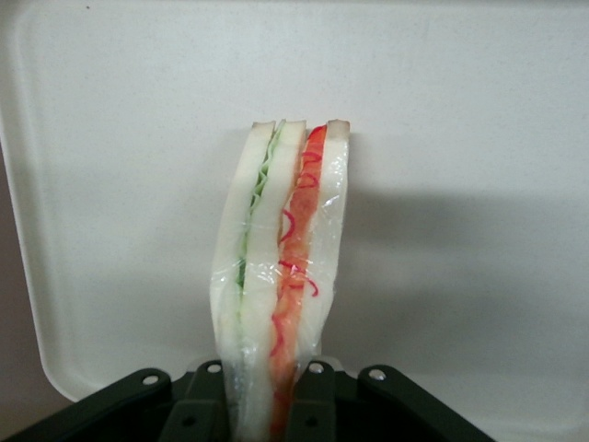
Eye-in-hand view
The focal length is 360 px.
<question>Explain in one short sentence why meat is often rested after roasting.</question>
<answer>Resting lets the juices settle back into the meat so it stays moist when cut.</answer>
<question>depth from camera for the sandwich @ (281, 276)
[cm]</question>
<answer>12.6 cm</answer>
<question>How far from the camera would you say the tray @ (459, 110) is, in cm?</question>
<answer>18.7 cm</answer>
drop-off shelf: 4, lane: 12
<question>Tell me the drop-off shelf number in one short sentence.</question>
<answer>The drop-off shelf number is 4.</answer>
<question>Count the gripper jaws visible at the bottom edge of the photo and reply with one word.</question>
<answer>Two</answer>
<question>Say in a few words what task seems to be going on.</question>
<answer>Gripping a wrapped sandwich</answer>
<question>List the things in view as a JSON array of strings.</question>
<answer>["wrapped sandwich", "white tray", "black gripper"]</answer>
